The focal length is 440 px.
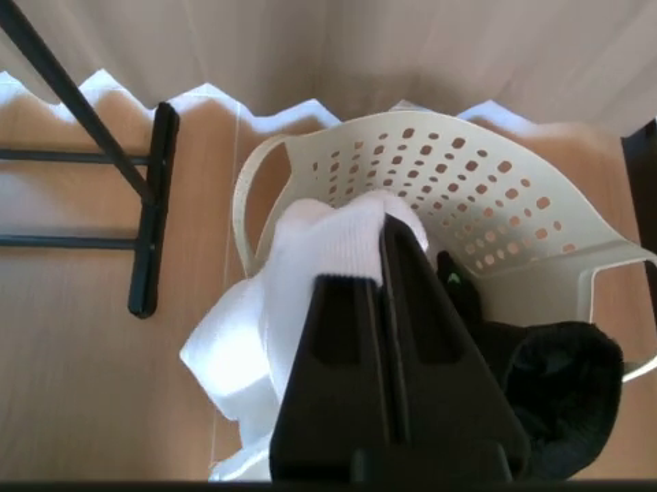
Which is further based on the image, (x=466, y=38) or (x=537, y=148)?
(x=537, y=148)

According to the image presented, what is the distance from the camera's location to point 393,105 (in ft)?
2.740

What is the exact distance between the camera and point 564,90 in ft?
2.607

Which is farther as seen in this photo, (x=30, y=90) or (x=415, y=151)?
(x=30, y=90)

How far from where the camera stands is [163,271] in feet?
2.587

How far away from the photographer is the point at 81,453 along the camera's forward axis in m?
0.698

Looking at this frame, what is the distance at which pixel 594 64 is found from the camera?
724mm

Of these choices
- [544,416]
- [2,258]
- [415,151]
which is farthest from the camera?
[2,258]

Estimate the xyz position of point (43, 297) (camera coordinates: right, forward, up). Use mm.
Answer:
(-482, 759, -87)

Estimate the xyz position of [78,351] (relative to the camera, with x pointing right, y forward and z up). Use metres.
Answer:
(-0.411, 0.740, -0.175)

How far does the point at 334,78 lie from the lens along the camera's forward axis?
776mm

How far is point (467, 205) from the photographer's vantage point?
2.277 ft

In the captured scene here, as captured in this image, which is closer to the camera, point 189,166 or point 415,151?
point 415,151

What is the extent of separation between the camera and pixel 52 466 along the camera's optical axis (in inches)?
27.12

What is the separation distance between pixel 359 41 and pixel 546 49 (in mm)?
303

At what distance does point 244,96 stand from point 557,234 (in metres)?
0.579

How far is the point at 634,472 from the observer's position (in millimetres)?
768

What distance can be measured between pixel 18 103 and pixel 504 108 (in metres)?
0.957

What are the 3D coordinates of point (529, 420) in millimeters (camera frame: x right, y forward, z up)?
(200, 437, -174)

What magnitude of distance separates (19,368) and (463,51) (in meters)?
0.875

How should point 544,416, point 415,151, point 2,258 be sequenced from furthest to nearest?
point 2,258
point 415,151
point 544,416

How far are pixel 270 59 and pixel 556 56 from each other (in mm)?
464

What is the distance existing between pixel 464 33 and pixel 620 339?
63.0 centimetres
